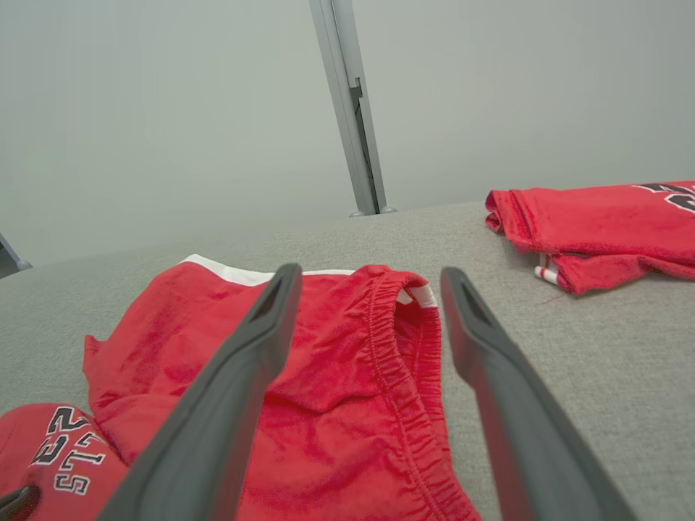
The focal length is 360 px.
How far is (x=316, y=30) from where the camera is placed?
1.942ft

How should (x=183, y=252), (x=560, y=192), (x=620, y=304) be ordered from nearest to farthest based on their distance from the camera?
(x=620, y=304), (x=560, y=192), (x=183, y=252)

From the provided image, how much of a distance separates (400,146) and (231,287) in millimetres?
467

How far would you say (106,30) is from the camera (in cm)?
65.1

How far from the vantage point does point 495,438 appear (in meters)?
0.066

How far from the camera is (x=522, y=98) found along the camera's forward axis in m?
0.588

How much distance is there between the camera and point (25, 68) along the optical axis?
716 millimetres

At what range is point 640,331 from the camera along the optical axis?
0.205 metres

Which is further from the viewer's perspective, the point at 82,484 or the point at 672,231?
the point at 672,231

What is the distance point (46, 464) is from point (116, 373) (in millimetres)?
57

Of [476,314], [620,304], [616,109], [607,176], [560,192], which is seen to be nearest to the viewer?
[476,314]

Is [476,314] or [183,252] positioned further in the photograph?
[183,252]

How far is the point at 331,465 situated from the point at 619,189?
0.343 m

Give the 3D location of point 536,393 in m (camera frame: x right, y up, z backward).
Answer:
(0.036, -0.025, -0.065)

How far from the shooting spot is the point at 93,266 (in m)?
0.504

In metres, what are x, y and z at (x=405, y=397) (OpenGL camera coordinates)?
(0.028, -0.067, -0.173)

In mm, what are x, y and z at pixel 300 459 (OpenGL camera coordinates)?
(-22, -94, -168)

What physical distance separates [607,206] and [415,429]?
248 mm

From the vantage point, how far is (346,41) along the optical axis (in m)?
0.597

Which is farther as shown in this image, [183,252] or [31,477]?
[183,252]

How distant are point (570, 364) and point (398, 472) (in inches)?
4.81

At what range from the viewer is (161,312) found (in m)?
0.291

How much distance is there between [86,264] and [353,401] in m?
0.513
